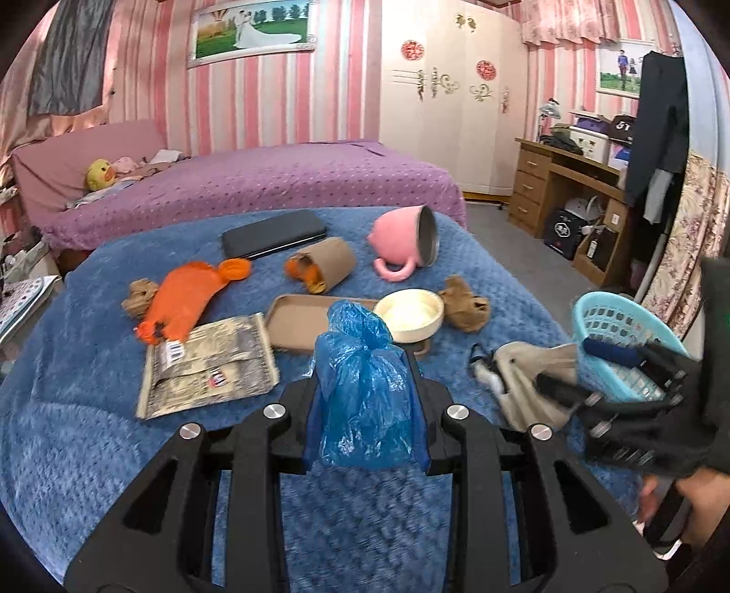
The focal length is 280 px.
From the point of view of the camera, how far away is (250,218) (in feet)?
1.45

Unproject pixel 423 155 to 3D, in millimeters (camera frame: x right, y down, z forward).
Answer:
(517, -1196, 2262)

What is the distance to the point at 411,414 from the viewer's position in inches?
3.37

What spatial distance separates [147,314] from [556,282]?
5.656ft

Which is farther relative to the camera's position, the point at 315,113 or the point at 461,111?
the point at 315,113

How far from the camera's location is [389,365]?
0.332 ft

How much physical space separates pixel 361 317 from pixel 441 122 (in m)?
2.58

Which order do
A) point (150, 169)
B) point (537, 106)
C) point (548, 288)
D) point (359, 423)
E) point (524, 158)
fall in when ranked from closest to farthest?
point (359, 423), point (548, 288), point (150, 169), point (524, 158), point (537, 106)

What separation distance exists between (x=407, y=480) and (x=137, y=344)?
273 mm

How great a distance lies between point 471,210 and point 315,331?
7.933 ft

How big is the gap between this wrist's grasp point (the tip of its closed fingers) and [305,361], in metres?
0.10

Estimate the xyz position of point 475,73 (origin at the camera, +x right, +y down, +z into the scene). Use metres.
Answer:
(1.017, -1.989, 1.868)

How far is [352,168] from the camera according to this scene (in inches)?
40.06

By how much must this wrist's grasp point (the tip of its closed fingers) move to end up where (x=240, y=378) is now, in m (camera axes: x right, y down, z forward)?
(-0.093, 0.031, 0.060)

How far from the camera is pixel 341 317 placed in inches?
5.20

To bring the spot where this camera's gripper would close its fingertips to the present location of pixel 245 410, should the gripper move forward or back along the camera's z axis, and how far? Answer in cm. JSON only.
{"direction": "forward", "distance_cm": 4.6}

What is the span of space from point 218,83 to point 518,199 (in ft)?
9.92

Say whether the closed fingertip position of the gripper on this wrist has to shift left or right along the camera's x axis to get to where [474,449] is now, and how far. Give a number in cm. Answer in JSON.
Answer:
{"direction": "right", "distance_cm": 2.7}

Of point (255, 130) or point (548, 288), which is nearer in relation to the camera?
point (548, 288)

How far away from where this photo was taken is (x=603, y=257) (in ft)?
4.16

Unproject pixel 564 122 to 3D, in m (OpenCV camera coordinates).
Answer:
(1.775, -1.500, 1.696)

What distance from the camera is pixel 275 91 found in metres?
2.17

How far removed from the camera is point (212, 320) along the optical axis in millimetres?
256

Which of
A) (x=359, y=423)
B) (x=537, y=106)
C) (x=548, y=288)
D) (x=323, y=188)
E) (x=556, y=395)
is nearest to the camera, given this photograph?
(x=359, y=423)

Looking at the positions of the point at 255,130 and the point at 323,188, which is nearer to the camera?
the point at 323,188

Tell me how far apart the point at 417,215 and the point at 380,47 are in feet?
7.83

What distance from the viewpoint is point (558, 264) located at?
1520 mm
